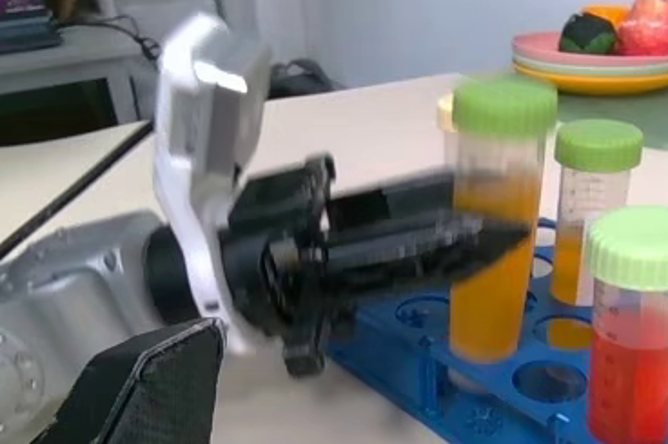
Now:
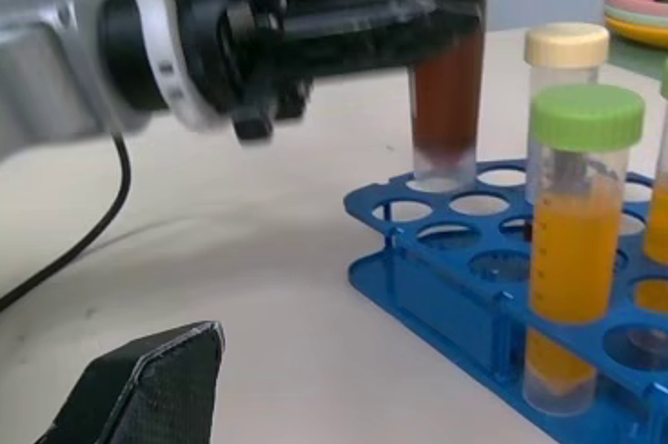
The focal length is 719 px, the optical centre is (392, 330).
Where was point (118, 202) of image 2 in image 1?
hidden
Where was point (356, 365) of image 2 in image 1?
[298, 408]
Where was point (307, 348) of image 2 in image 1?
[252, 395]
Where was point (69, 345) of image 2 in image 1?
hidden
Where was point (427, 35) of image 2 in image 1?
moved
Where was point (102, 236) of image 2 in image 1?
hidden
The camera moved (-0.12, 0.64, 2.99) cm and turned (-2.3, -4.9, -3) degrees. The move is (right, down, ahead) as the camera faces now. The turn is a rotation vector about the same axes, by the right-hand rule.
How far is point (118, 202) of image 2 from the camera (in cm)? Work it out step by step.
In image 1: hidden, so can't triangulate
Depth by eye ≈ 44.9 cm
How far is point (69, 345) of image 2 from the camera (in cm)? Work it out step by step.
In image 1: hidden, so can't triangulate
Depth by eye ≈ 32.7 cm
